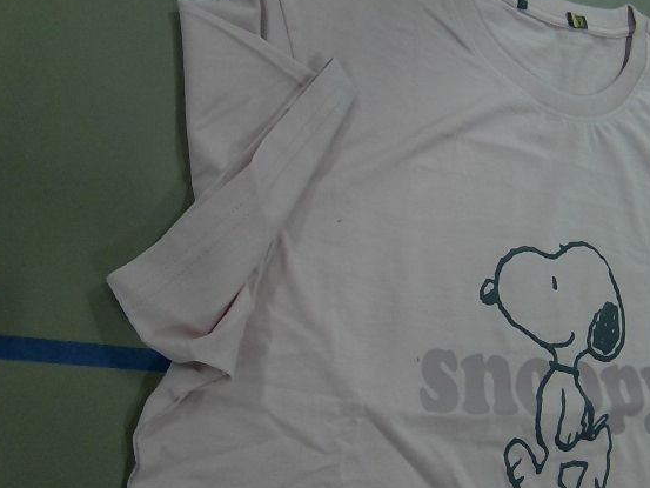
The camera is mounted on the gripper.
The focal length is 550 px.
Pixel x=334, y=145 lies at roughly 311 millimeters from the camera.
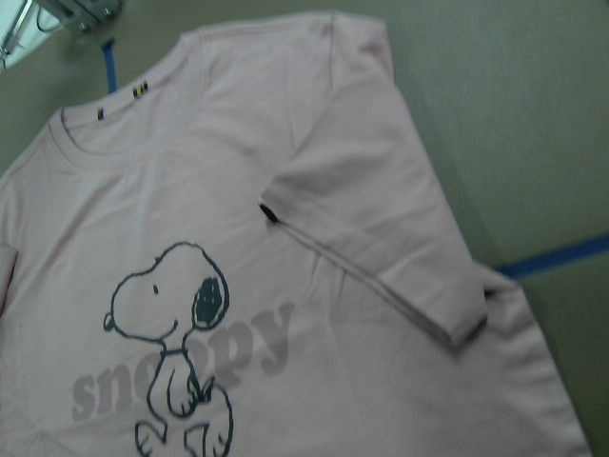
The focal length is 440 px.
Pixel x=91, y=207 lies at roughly 408 millimeters from the camera.
